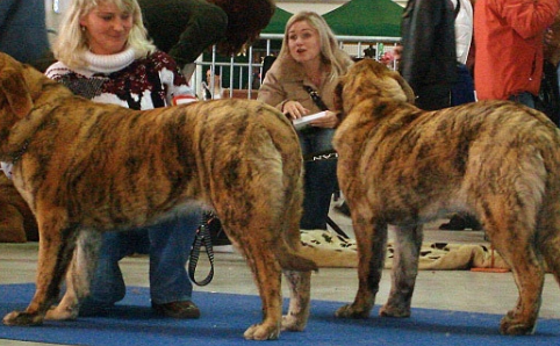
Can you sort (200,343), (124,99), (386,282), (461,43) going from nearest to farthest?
(200,343), (124,99), (386,282), (461,43)

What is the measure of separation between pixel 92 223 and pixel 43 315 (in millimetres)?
364

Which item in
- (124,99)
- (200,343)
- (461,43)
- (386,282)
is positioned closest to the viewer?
(200,343)

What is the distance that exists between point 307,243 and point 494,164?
2616 mm

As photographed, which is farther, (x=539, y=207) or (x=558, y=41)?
(x=558, y=41)

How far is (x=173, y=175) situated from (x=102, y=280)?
2.76 feet

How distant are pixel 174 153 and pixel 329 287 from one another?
1962 millimetres

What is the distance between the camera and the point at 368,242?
15.1 ft

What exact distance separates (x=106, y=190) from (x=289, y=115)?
2752mm

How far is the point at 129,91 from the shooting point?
470cm

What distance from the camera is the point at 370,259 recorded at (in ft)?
15.2

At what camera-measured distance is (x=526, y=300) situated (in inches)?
163

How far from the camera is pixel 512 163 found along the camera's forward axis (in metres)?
4.10

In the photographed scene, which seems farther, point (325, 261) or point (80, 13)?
point (325, 261)

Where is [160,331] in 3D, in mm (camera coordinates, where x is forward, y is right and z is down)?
(4093, -405, 539)

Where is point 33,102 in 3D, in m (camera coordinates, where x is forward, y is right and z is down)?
(4.25, -0.87, -0.25)

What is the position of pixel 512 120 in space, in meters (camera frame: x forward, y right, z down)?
(4.13, 0.80, -0.18)

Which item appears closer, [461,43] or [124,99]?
[124,99]

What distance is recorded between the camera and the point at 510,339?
13.2 ft

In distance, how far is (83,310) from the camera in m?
4.55

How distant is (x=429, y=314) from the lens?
4810mm

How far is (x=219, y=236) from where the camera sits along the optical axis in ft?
24.5

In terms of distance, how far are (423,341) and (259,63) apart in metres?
7.74
